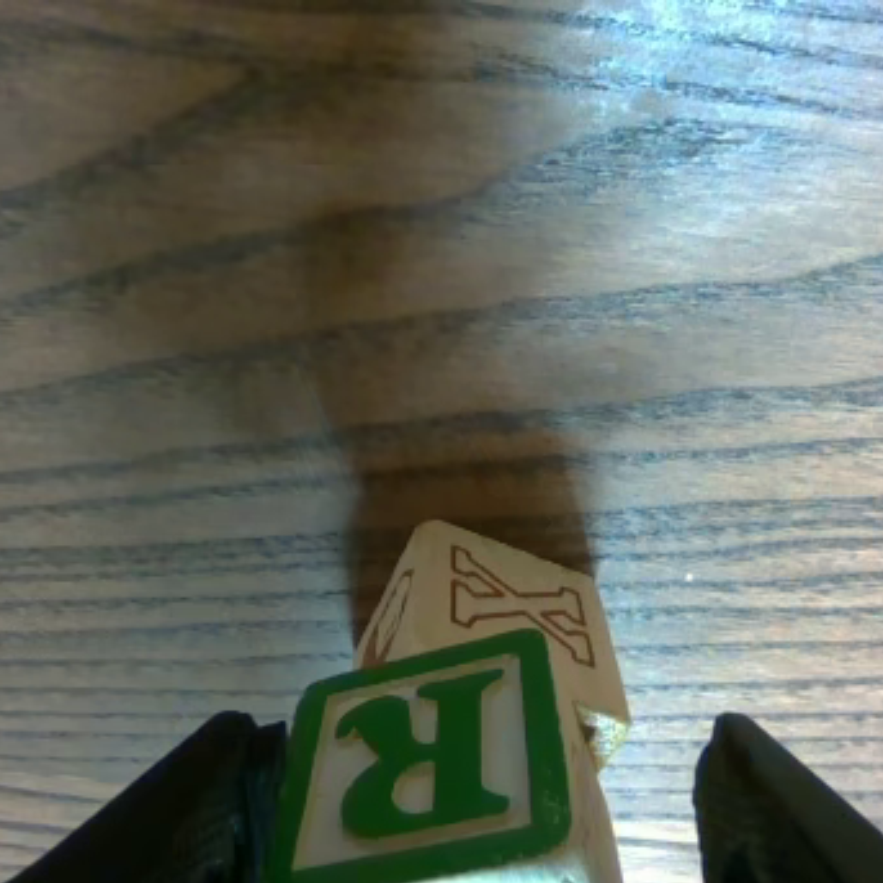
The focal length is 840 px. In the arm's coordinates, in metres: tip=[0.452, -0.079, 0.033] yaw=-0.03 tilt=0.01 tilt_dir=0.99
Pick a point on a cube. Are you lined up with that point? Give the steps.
Cube: at (441, 801)
Where the gripper would land: (458, 579)
Error right in the image ≈ -0.001 m
Error up in the image ≈ 0.011 m (measured parallel to the ground, though from here the point appears below the landing spot)
Image right, in the arm's axes = (cos(yaw), sin(yaw)) = (cos(-0.03), sin(-0.03)) = (1.000, -0.030)
Image up, in the arm's axes = (-sin(yaw), cos(yaw)) = (0.030, 1.000)
Move = error right · image right + error up · image up = -0.001 · (1.000, -0.030) + 0.011 · (0.030, 1.000) = (-0.001, 0.011) m
Goal = tip + move = (0.452, -0.079) + (-0.001, 0.011) = (0.451, -0.068) m
Distance to move = √((-0.001)² + 0.011²) = 0.011 m
Lined up (within 0.02 m)? 0.011 < 0.02, so yes
